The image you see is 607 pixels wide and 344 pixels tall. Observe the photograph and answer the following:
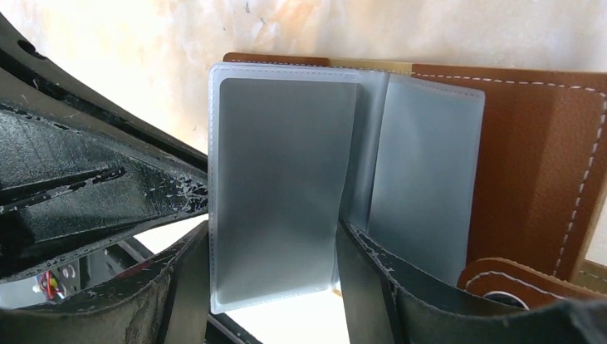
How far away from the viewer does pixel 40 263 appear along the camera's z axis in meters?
0.11

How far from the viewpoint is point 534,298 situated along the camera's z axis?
0.280ft

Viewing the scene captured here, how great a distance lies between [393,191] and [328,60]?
0.06 meters

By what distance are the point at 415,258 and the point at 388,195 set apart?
2.4cm

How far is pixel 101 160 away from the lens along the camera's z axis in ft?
0.37

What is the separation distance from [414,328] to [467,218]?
0.05 m

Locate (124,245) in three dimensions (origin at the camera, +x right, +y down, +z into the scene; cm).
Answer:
(-15.8, 6.5, 30.6)

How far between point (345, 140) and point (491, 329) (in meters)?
0.10

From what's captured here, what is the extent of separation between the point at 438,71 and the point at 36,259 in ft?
0.48

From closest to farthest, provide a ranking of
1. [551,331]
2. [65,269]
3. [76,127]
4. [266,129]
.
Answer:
1. [551,331]
2. [76,127]
3. [266,129]
4. [65,269]

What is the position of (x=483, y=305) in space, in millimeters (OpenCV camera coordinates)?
(34, 25, 68)

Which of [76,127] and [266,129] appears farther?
[266,129]

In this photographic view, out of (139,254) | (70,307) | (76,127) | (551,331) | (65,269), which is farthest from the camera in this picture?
(65,269)

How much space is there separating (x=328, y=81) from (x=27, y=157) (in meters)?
0.10

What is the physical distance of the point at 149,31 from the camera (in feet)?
0.72

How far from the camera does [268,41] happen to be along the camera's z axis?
0.17m

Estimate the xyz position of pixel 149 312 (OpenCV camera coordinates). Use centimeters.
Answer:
(-3.1, 2.9, 7.1)

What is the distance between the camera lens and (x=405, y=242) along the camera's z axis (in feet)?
0.42

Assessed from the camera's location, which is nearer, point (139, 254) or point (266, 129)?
point (266, 129)

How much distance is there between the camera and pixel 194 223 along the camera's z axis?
228mm

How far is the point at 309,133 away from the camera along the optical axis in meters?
0.13

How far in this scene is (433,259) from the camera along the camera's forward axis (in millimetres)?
118

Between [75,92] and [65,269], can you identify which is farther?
[65,269]
